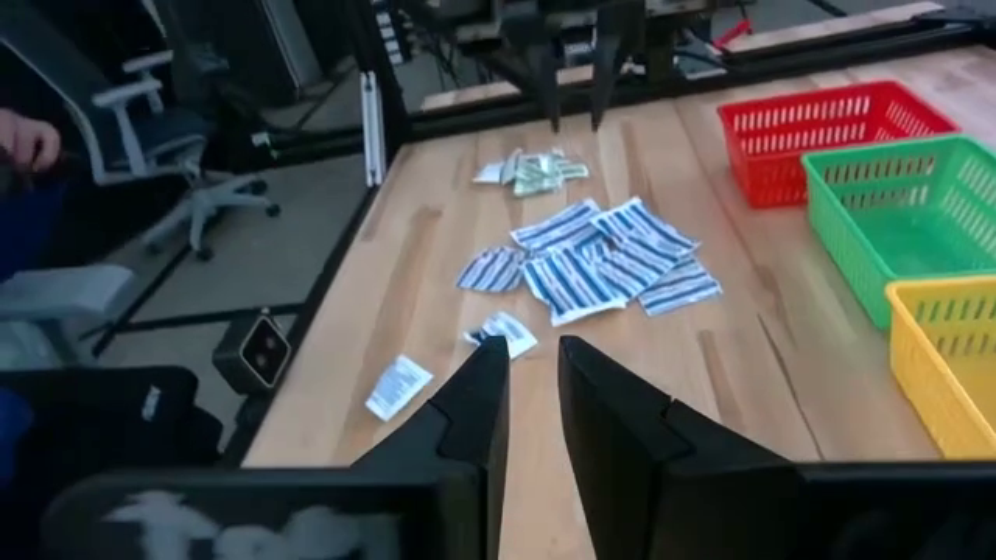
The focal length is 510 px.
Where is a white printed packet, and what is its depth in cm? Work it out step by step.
Pixel: (406, 378)
Edges: (373, 411), (418, 366)
Span in pixels = √((418 - 373)² + (411 - 366)²) = 64 px
Physical span ≈ 4.6 cm
Depth = focal length × physical span / span in pixels = 510 × 4.6 / 64 = 36.7 cm
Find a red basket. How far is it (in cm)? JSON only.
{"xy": [783, 126], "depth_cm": 48.5}
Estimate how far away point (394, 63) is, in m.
0.67
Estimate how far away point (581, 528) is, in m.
0.27
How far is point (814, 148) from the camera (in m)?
0.49
